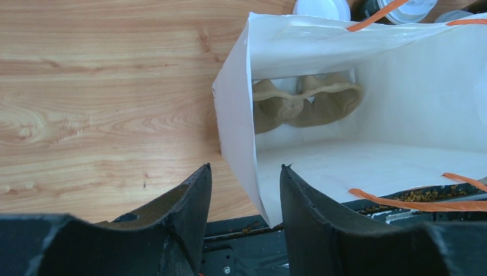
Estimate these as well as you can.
1. how far is the white paper bag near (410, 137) off the gripper centerline, left or right?
Right: 0.184 m
2. how much to nudge the hand left or right for the white lid near (411, 12)
Right: 0.221 m
3. fingertips to the white lid near (411, 12), forward component along the gripper's pointing direction only?
About 0.261 m
4. Along the approach direction, how far is the white paper bag past the fingertips?
About 0.097 m
